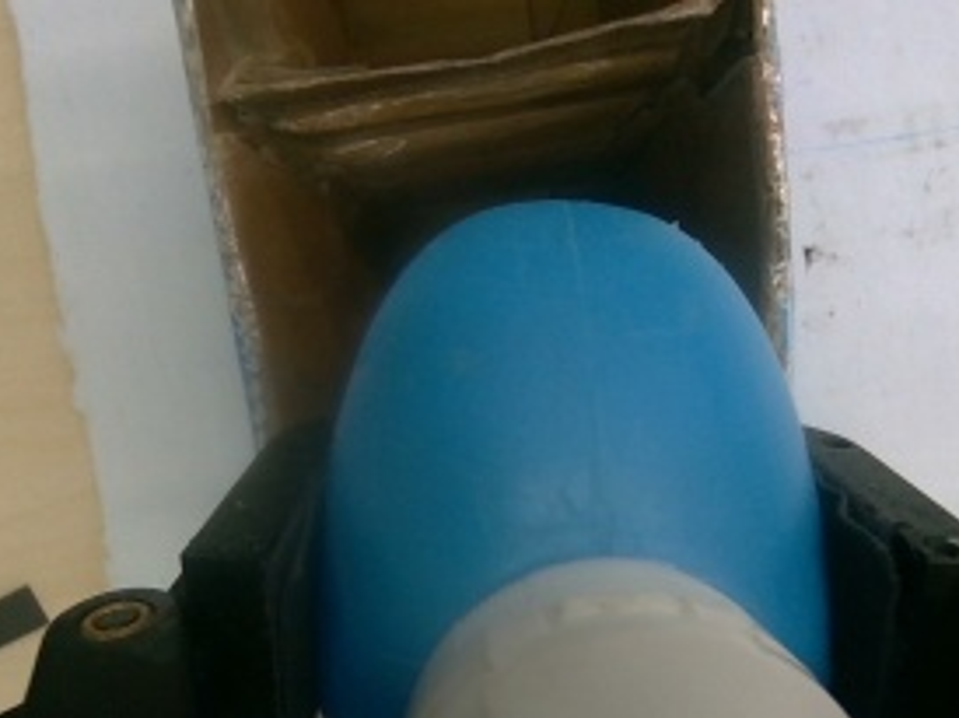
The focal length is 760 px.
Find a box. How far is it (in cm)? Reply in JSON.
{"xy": [400, 113], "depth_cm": 17.1}
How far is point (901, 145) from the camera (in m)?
0.295
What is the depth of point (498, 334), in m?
0.083
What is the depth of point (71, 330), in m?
0.313
